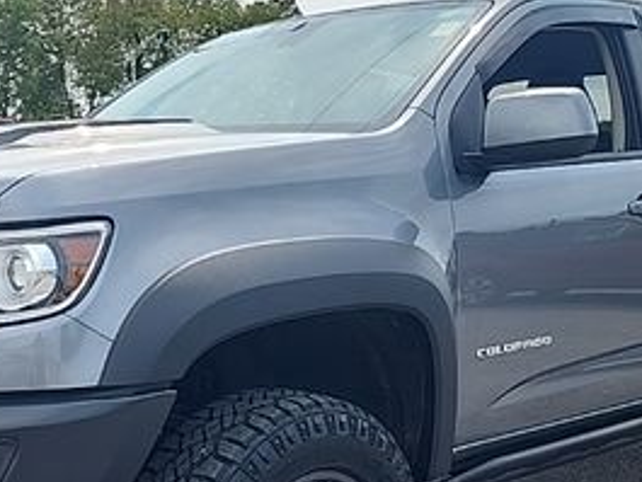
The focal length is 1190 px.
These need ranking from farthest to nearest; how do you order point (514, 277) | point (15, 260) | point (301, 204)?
1. point (514, 277)
2. point (301, 204)
3. point (15, 260)

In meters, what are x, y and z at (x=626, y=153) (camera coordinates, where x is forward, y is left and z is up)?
(3.93, -0.99, 0.28)

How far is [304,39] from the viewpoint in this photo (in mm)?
3997

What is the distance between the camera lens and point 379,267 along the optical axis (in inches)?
114

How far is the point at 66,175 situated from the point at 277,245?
508 millimetres

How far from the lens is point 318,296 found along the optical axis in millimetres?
2749

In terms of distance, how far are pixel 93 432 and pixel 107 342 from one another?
0.18 metres

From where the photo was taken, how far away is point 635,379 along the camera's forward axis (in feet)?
13.0

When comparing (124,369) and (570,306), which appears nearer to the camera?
(124,369)

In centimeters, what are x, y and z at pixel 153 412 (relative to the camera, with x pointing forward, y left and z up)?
(246, 35, -36)

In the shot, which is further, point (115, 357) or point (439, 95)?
point (439, 95)

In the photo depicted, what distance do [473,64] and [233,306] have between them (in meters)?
1.19

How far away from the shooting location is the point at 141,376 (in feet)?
7.98

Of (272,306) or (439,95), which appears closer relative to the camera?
(272,306)

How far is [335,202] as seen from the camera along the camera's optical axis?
9.49 feet

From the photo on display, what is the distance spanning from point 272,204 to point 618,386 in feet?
5.44

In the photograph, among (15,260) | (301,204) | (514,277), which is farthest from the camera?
(514,277)

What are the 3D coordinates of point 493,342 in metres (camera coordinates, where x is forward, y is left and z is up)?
(3.28, -0.47, -0.28)

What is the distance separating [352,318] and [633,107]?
159cm

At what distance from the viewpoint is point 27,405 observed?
2.33m

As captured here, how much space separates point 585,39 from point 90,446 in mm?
2379

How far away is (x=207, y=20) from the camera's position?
60.8 m

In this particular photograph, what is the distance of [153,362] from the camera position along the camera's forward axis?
8.03ft
